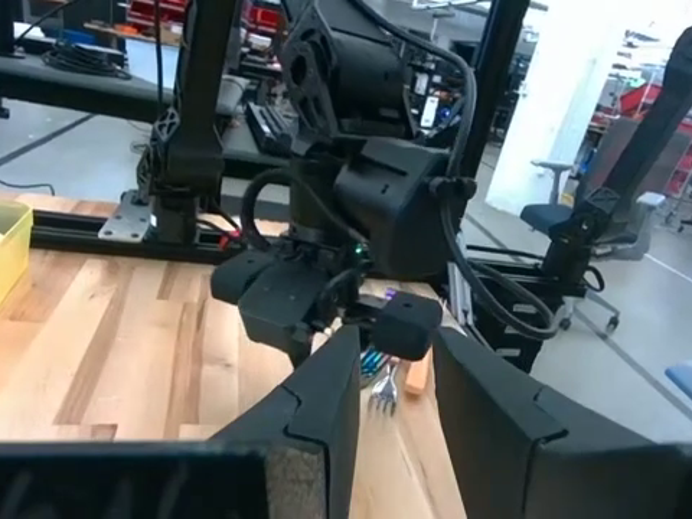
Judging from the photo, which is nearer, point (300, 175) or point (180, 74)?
point (300, 175)

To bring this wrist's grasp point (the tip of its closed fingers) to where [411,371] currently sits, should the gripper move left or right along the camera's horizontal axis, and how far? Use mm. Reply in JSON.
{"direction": "right", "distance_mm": 54}

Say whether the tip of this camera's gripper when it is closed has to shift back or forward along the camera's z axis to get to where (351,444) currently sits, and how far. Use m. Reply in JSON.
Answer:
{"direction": "back", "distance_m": 0.025}

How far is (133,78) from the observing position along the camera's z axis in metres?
0.918

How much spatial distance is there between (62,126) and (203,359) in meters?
4.403

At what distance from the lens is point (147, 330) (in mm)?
453

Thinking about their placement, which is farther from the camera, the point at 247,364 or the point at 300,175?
the point at 247,364

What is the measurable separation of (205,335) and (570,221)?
22.38 inches

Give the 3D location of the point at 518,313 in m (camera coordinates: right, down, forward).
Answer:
(0.273, 0.086, 0.732)

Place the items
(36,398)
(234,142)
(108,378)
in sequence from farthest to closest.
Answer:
1. (234,142)
2. (108,378)
3. (36,398)

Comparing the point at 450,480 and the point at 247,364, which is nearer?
the point at 450,480

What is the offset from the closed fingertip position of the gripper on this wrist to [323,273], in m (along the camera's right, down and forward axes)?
(-0.028, -0.011, 0.216)

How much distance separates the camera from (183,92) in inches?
19.86

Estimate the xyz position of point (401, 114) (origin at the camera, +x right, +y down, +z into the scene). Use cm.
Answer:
(3.8, -10.0, 32.1)

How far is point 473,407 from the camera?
78 mm

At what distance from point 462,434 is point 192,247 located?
1.837 ft

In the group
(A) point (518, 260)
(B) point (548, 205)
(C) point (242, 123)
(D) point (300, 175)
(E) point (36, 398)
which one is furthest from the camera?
(B) point (548, 205)

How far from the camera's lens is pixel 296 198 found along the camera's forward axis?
32.8 centimetres

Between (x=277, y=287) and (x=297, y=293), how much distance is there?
0.016 m

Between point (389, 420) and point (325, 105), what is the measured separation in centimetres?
26.9

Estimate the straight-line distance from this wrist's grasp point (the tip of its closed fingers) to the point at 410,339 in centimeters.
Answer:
22.3

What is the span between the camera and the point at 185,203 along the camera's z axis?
0.583 m

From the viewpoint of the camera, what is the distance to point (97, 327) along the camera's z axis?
44.2 cm

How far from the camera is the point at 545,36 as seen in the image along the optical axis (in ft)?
11.175

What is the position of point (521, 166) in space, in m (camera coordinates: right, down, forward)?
(1.367, -0.726, 3.620)

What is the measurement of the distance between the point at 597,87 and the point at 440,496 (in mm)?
3800

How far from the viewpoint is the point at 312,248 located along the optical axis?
33.6 centimetres
